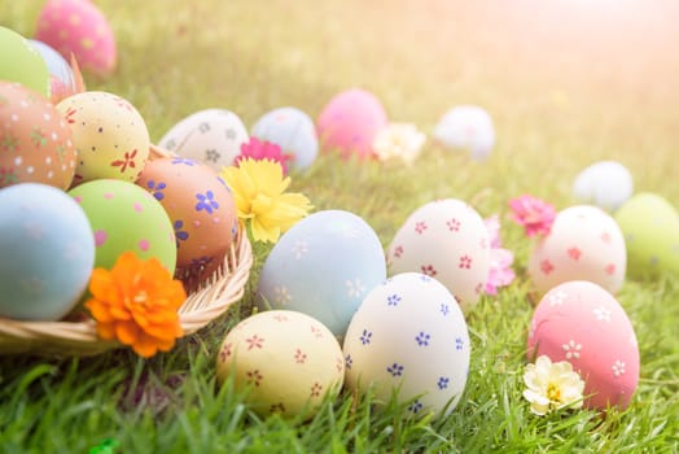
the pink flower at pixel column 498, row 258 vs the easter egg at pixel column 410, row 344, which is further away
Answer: pink flower
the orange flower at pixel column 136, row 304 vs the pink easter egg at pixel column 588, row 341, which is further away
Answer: pink easter egg
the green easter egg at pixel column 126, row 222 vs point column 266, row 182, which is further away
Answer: point column 266, row 182
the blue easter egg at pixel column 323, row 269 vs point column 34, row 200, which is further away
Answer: blue easter egg at pixel column 323, row 269
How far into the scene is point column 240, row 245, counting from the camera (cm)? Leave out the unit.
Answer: 51.3
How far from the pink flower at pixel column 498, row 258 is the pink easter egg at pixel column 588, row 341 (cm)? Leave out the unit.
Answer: 9.6
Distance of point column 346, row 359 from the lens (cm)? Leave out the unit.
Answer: 48.3
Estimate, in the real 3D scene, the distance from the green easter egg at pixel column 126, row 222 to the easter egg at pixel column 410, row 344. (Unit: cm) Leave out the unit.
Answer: 11.3
